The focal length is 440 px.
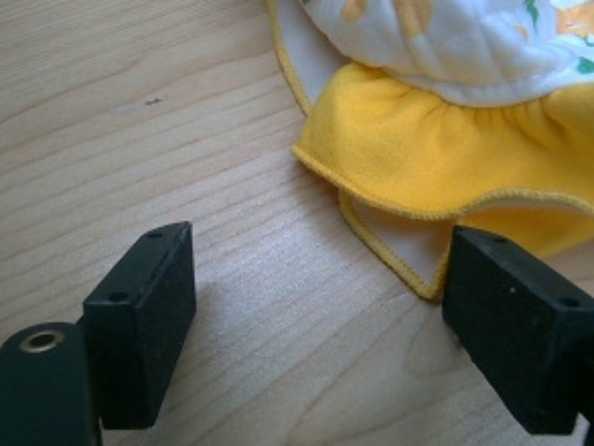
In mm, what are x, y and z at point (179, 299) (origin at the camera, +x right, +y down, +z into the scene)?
(-22, 14, 82)

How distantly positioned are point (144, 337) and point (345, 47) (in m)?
0.093

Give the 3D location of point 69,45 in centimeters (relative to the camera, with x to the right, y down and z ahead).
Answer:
(-8.0, -6.3, 15.1)

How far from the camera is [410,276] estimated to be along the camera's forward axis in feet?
0.365

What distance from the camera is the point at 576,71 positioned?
3.89 inches

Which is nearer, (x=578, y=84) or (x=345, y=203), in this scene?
(x=578, y=84)

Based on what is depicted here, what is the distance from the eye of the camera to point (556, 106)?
9.8cm

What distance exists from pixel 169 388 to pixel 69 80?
4.21 inches

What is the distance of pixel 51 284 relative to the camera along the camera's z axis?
10.6 centimetres

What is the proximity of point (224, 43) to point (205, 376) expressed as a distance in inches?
4.46

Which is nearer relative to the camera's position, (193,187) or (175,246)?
(175,246)

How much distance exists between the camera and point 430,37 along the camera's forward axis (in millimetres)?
102

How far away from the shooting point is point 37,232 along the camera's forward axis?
11.3cm

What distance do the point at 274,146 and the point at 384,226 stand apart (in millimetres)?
41

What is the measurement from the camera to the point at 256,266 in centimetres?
11.2

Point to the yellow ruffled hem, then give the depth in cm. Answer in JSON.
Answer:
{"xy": [495, 157], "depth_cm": 10.7}

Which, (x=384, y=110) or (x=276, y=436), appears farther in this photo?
(x=384, y=110)

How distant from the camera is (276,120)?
137 millimetres
